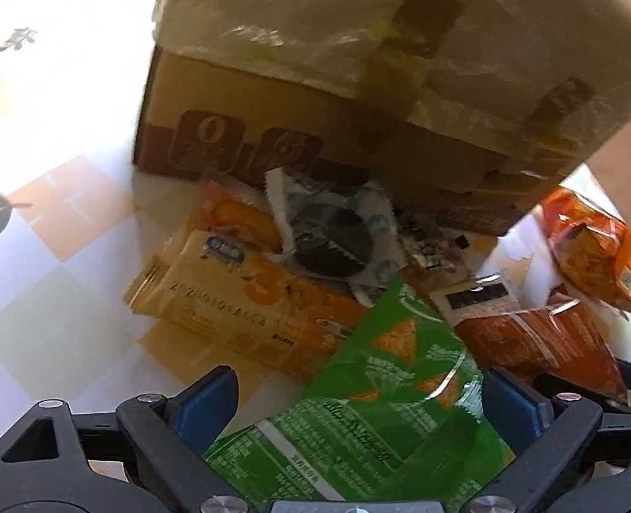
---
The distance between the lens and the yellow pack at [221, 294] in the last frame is 183 millimetres.
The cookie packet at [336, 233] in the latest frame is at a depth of 232 millimetres.
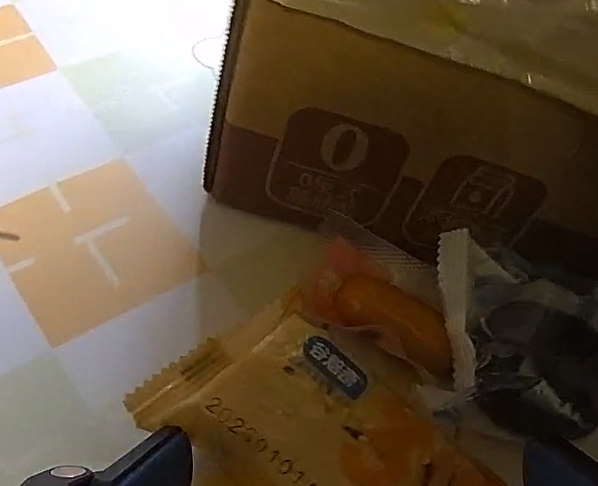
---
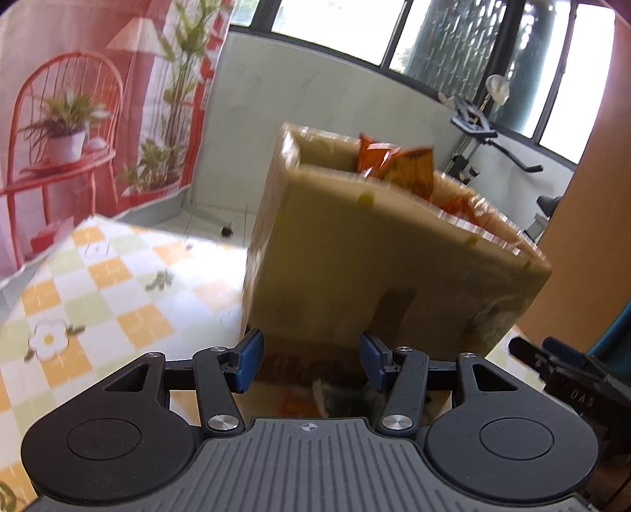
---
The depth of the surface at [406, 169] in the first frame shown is 250 millimetres.
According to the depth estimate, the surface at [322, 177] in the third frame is 163 millimetres from the camera.
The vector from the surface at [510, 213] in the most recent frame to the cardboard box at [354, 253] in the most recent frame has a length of 1397 millimetres.
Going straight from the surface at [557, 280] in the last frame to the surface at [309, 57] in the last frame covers 1398 millimetres.
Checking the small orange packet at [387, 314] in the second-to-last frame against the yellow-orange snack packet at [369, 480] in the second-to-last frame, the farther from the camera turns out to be the small orange packet.
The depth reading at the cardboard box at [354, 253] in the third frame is 190 millimetres.
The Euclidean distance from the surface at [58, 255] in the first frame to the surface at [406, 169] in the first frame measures 189 millimetres.
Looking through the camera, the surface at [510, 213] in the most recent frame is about 1183 millimetres away.
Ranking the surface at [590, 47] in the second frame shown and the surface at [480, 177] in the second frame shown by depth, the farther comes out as the surface at [480, 177] in the second frame shown.
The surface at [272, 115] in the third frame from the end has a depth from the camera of 208 millimetres.
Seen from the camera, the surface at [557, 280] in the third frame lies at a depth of 482 millimetres.
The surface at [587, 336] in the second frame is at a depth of 180 millimetres.
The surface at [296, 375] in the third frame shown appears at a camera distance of 267 millimetres.
